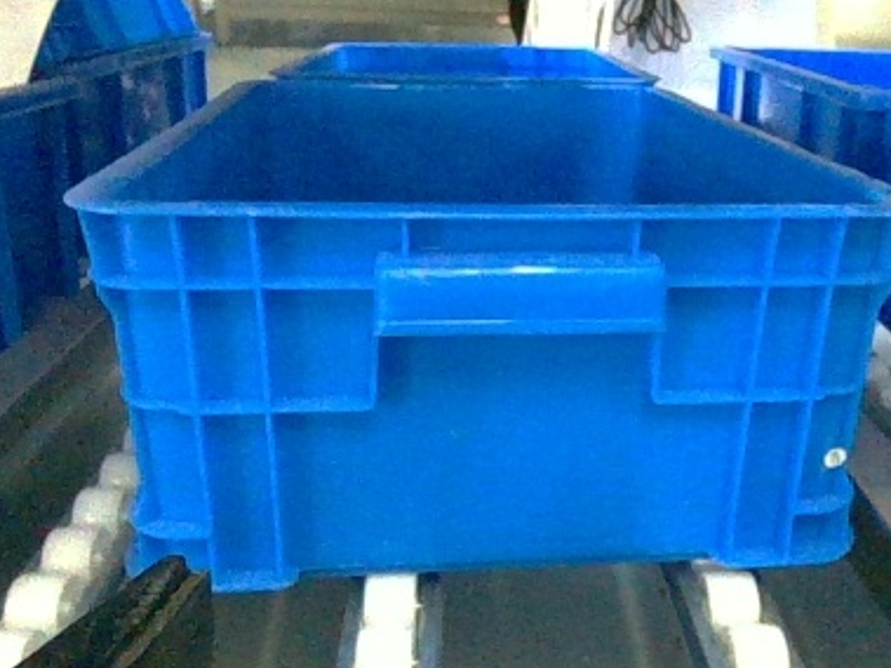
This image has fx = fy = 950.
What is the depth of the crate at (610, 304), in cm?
35.9
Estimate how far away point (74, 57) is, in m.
0.75
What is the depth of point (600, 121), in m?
0.74
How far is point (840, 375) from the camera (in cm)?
38.5
